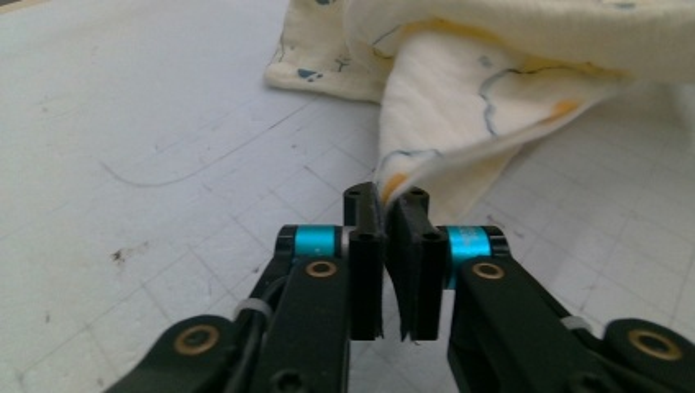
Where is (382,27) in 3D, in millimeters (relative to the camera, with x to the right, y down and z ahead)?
(16, -79, 166)

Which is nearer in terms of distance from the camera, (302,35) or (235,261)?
(235,261)

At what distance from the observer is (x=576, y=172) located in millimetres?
166

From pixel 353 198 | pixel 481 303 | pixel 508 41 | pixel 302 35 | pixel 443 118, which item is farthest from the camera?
pixel 302 35

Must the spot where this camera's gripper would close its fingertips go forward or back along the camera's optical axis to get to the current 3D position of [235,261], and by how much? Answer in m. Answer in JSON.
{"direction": "forward", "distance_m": 0.020}

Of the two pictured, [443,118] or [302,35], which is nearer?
[443,118]

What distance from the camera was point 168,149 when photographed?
17.0 cm

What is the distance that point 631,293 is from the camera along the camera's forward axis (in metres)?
0.129

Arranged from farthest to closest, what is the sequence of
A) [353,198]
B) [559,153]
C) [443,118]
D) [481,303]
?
[559,153], [443,118], [353,198], [481,303]

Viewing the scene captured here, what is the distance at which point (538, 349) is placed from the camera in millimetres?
51

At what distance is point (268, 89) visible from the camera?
201 millimetres

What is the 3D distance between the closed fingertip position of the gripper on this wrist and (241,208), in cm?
6.5

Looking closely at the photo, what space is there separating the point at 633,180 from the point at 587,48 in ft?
0.214

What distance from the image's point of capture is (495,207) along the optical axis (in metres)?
0.150

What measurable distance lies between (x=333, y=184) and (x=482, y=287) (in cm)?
10.1

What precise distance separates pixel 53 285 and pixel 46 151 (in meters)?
0.077

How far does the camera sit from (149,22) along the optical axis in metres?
0.248

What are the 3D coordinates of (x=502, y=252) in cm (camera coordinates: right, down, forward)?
(3.4, 1.3, 7.9)

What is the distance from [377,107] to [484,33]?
2.45 inches

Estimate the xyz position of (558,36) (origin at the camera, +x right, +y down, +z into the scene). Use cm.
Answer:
(8.6, -6.6, 14.5)

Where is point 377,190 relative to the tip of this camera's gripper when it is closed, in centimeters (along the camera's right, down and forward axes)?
(-0.1, -0.9, -1.0)

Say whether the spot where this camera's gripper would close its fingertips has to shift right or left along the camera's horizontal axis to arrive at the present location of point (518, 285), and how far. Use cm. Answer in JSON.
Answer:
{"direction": "right", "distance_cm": 2.2}

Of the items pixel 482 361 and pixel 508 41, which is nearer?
pixel 482 361

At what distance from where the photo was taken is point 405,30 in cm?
16.3

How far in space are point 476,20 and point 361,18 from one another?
0.173ft

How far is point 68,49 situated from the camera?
0.223m
